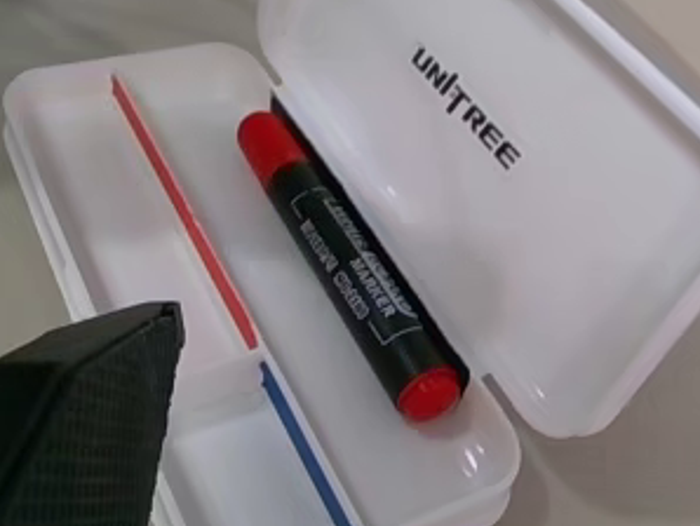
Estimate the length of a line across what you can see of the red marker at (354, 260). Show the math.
Physical span ≈ 1.9 cm
Endpoints: (323, 282), (377, 245)
Span in the image = √((377 - 323)² + (282 - 245)²) = 65 px
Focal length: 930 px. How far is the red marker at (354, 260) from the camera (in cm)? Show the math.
Depth = focal length × physical span / span in the image = 930 × 1.9 / 65 = 27.2 cm
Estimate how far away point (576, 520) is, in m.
0.247
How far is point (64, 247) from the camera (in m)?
0.274
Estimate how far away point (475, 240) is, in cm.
26.8
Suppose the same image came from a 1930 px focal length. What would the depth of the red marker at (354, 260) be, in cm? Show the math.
Depth = focal length × physical span / span in the image = 1930 × 1.9 / 65 = 56.4 cm
